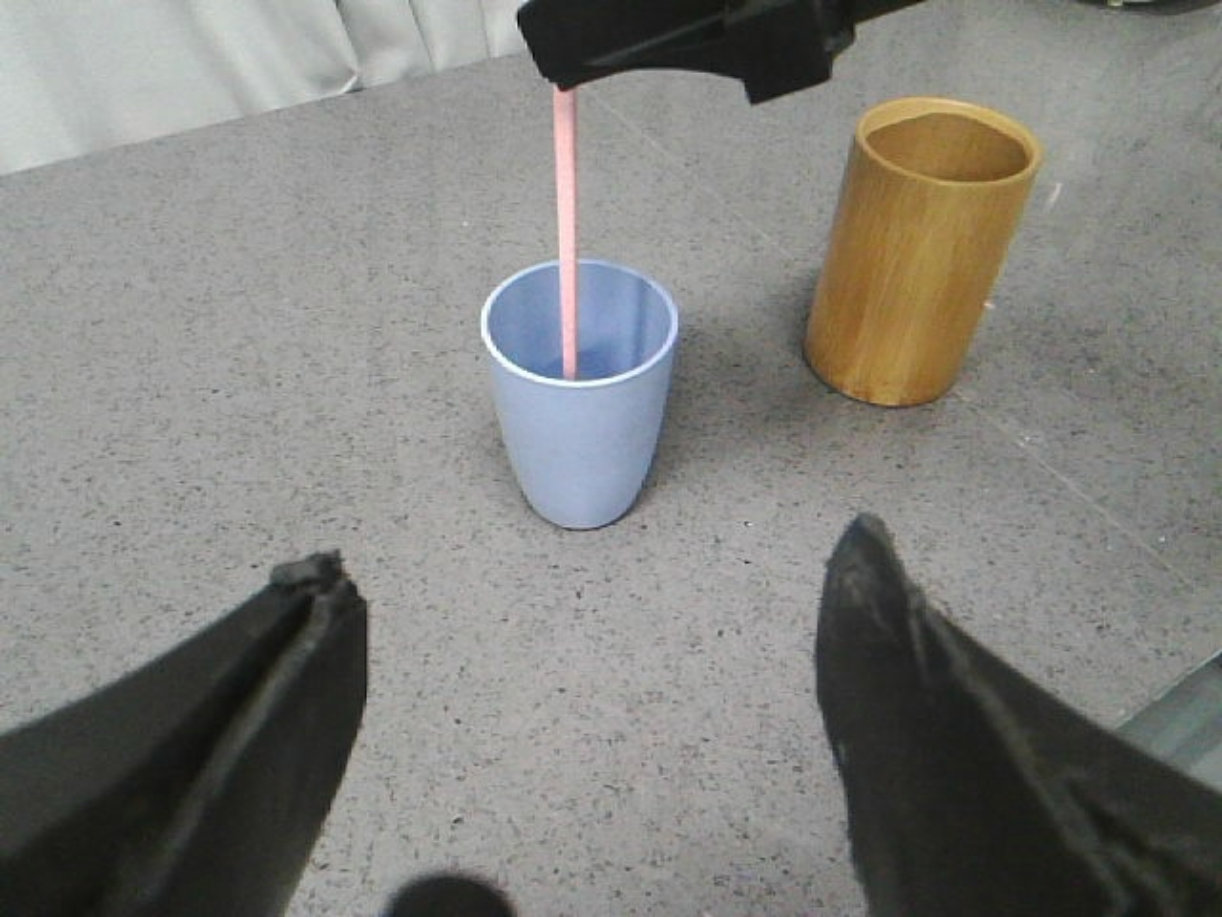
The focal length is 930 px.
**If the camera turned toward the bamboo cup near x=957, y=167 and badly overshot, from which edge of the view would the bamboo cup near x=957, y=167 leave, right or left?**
left

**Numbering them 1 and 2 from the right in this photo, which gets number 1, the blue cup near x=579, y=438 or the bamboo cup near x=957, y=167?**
the bamboo cup

